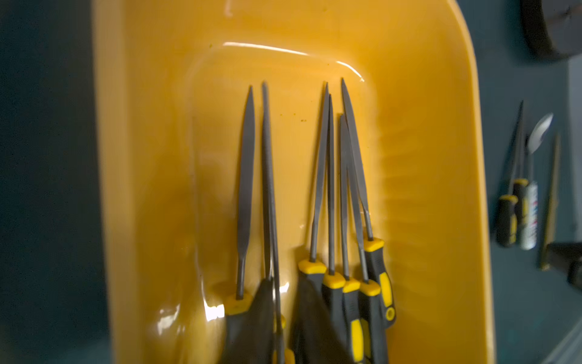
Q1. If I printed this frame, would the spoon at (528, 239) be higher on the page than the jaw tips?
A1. Yes

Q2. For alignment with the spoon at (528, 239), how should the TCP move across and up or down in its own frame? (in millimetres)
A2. Right 319 millimetres / down 103 millimetres

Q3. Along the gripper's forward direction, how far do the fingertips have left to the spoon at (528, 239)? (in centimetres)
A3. 14.3 centimetres

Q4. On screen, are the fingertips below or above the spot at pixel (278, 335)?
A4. Above

